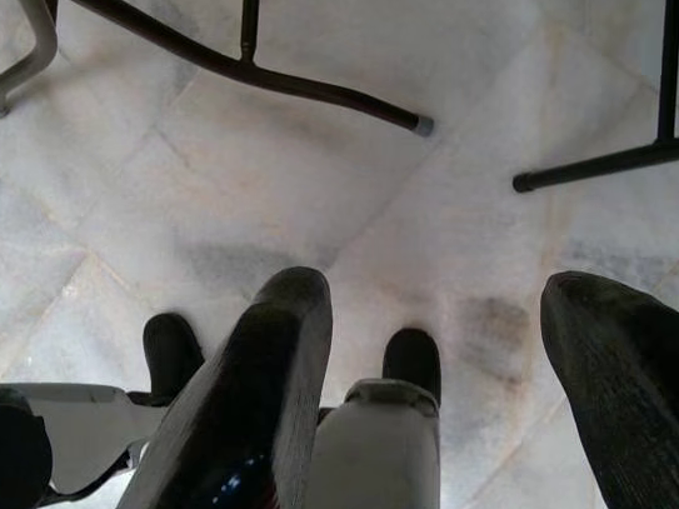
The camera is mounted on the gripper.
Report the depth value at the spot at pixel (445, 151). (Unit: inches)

25.4 inches, roughly.

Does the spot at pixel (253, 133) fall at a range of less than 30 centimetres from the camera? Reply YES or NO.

NO

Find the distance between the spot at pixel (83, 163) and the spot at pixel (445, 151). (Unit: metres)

0.506 metres or so.

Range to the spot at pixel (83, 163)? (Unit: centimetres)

Estimated at 72.6 centimetres.

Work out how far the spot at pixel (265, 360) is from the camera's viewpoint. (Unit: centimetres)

Somewhere near 6.5 centimetres.

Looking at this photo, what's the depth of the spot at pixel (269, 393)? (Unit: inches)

About 2.4 inches from the camera.

